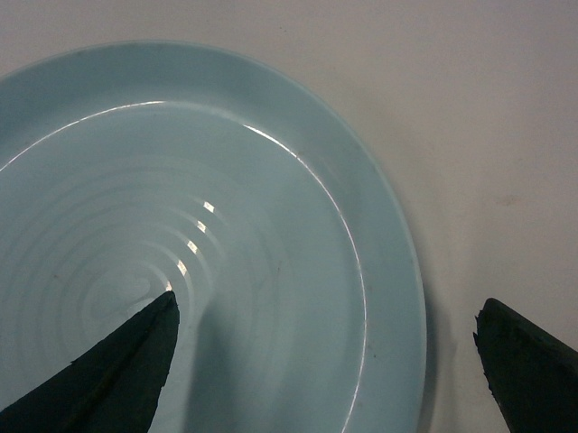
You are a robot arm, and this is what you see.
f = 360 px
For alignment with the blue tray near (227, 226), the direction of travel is left.
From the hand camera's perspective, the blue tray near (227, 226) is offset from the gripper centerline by 0.4 inches up.
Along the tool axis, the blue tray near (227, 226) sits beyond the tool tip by 1.1 inches.
